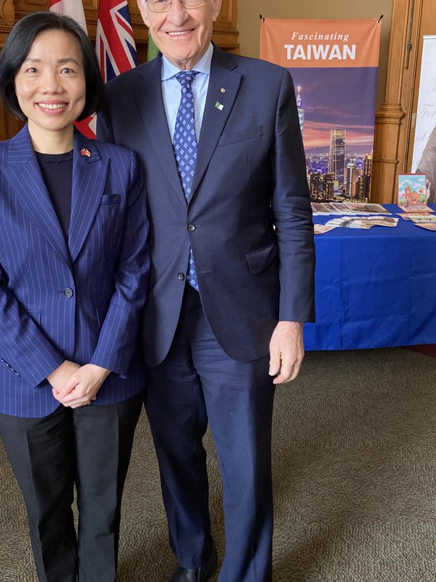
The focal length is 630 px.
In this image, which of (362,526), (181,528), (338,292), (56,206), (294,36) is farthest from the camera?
(294,36)

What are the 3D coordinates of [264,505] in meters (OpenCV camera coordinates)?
(0.11, 0.52, 1.58)

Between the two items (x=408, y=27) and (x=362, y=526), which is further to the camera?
(x=408, y=27)

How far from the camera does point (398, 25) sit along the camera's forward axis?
4.01 meters

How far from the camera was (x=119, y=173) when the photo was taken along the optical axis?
1.35m

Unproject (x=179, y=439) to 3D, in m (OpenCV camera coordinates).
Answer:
(-0.10, 0.38, 1.63)

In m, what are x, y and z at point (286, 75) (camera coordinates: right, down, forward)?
(0.16, -0.49, 1.42)

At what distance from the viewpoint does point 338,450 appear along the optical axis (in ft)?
8.48

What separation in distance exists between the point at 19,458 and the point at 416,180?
275 cm

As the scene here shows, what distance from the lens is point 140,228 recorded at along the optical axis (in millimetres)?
1402

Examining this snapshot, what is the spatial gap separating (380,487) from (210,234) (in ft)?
4.63

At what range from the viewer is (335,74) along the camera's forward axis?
3821mm

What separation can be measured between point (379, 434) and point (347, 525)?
641mm

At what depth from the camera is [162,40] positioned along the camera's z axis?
1362mm

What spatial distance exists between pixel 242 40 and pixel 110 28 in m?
1.53

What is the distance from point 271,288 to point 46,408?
57 cm

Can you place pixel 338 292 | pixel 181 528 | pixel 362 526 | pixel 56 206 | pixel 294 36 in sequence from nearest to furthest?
1. pixel 56 206
2. pixel 181 528
3. pixel 362 526
4. pixel 338 292
5. pixel 294 36

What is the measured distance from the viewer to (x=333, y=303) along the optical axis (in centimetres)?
298

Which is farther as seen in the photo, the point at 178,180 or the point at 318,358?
the point at 318,358

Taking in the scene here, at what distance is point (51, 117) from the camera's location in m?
1.27

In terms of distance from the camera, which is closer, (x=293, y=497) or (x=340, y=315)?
(x=293, y=497)

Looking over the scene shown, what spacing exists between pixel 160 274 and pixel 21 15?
2531 millimetres

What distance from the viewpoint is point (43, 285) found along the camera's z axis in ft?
4.33
